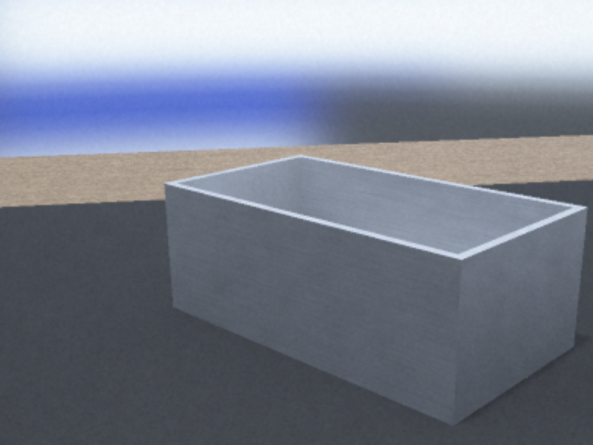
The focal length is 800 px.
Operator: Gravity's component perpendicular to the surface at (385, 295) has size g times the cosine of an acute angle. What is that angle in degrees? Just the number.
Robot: 90
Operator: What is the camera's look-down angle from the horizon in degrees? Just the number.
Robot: 16
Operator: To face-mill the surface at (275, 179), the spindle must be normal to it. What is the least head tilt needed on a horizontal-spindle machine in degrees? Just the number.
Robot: 0
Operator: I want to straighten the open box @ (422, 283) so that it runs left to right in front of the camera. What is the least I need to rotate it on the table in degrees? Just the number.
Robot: 45
